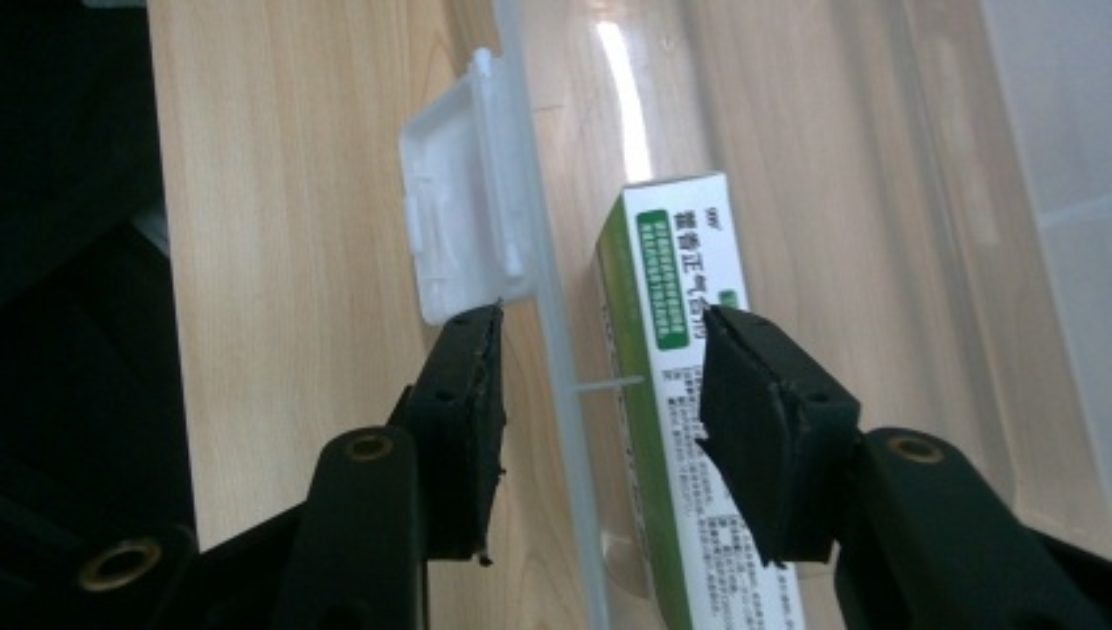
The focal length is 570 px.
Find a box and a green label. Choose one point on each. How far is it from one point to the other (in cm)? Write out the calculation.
Box: at (670, 261), depth ≈ 14.7 cm
Green label: at (654, 229), depth ≈ 14.9 cm
Difference across the image ≈ 0.9 cm
Depth difference = 14.9 - 14.7 = 0.2 cm
Distance = sqrt(difference across the image^2 + depth difference^2) = sqrt(0.9^2 + 0.2^2) = 0.9 cm
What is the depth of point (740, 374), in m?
0.085
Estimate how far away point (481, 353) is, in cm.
8.7
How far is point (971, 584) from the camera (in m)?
0.049
